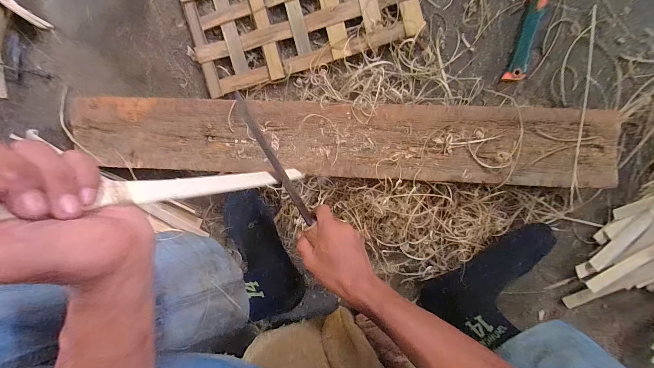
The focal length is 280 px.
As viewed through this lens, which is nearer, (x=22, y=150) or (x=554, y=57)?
(x=22, y=150)

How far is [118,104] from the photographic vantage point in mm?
434

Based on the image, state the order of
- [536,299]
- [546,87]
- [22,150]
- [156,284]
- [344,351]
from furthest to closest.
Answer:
1. [536,299]
2. [546,87]
3. [344,351]
4. [156,284]
5. [22,150]

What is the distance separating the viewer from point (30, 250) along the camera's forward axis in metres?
0.138

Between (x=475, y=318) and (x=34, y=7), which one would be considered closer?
(x=475, y=318)

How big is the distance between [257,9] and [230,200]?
12.21 inches

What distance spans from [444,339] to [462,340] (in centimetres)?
1.7

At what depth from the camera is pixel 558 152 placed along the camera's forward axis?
0.395 m

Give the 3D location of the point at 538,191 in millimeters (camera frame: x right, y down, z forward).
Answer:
(338, 13, 445)

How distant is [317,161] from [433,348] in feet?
0.905

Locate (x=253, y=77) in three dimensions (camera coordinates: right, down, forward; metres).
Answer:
(-0.120, -0.174, 0.454)

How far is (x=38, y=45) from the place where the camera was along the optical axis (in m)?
0.467

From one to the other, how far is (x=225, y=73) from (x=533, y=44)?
0.476m

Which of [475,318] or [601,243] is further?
[601,243]

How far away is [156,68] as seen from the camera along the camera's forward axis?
46.8cm

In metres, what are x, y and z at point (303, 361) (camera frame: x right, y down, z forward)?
(-0.034, 0.253, 0.399)

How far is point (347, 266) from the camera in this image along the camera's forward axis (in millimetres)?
333

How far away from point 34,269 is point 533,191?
22.28 inches

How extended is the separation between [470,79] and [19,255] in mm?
510

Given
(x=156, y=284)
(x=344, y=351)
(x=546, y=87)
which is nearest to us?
(x=156, y=284)

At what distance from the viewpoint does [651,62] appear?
15.99 inches

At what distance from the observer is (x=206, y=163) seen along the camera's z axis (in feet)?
1.444

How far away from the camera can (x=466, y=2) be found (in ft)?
1.361
